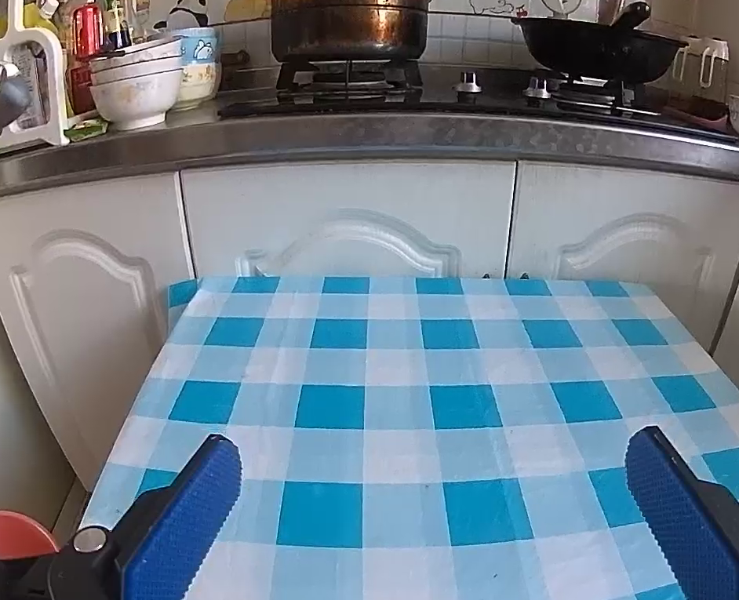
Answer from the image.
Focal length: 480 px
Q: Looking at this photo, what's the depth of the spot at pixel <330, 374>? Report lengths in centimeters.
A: 44.1 centimeters
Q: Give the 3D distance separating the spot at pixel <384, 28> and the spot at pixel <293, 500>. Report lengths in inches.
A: 24.2 inches
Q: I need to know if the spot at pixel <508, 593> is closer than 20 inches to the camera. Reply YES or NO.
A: YES
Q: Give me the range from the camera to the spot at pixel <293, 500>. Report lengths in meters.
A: 0.315 meters
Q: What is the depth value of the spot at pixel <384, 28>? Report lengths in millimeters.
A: 616 millimeters
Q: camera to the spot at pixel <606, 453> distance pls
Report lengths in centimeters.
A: 33.9 centimeters
